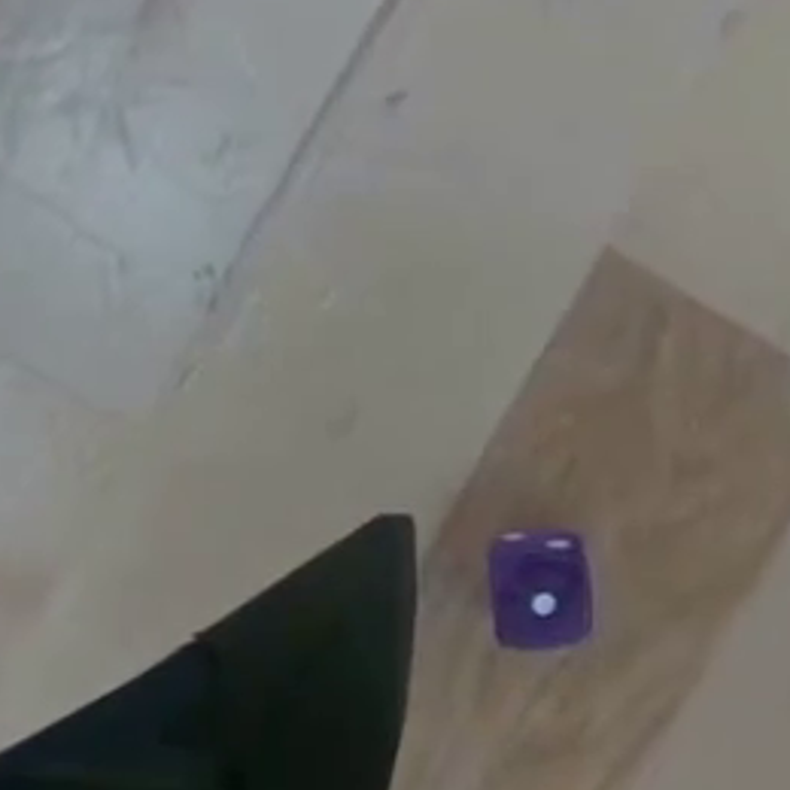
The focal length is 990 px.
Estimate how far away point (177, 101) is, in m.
0.133
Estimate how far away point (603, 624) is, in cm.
14.8
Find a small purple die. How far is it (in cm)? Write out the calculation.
Location: (542, 581)
Endpoints: (540, 530), (540, 648)
Size in the image = 648 − 530 = 118 px
Real size ≈ 1.7 cm
Depth = focal length × real size / size in the image = 990 × 1.7 / 118 = 14.3 cm
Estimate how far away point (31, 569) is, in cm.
13.8
